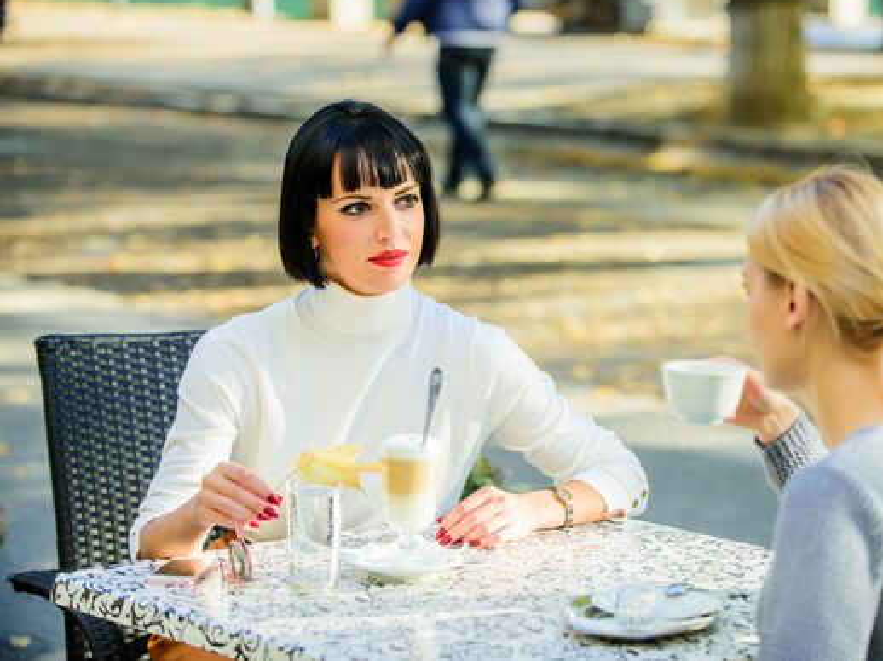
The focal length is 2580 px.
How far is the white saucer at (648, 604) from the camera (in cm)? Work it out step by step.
Edges: (591, 599), (721, 604)
Real size ~ 19.1 cm
Size in pixels = sqrt((721 - 591)**2 + (604 - 599)**2) = 130 px
Depth = focal length * real size / size in pixels = 2580 * 19.1 / 130 = 379.1 cm
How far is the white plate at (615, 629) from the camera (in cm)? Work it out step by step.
Edges: (565, 608), (710, 627)
Real size ~ 20.8 cm
Size in pixels = sqrt((710 - 565)**2 + (627 - 608)**2) = 146 px
Depth = focal length * real size / size in pixels = 2580 * 20.8 / 146 = 367.6 cm
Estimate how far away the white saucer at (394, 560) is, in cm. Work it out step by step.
Edges: (342, 559), (461, 559)
Real size ~ 18.8 cm
Size in pixels = 461 - 342 = 119 px
Depth = focal length * real size / size in pixels = 2580 * 18.8 / 119 = 407.6 cm
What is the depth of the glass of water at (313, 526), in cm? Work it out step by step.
Edges: (313, 483), (313, 592)
Real size ~ 17.0 cm
Size in pixels = 592 - 483 = 109 px
Depth = focal length * real size / size in pixels = 2580 * 17.0 / 109 = 402.4 cm
